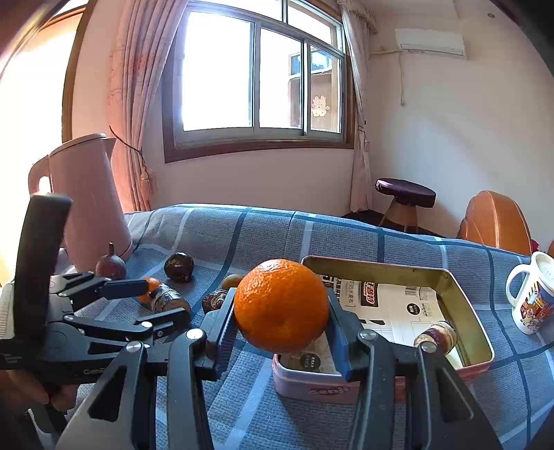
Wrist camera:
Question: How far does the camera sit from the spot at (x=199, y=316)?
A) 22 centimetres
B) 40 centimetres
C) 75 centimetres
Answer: A

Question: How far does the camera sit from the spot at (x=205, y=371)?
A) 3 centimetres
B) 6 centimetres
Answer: B

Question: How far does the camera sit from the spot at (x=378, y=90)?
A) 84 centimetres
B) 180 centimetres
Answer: B

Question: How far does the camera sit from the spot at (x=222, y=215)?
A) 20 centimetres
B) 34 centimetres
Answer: B

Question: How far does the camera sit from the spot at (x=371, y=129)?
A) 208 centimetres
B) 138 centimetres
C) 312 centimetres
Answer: A

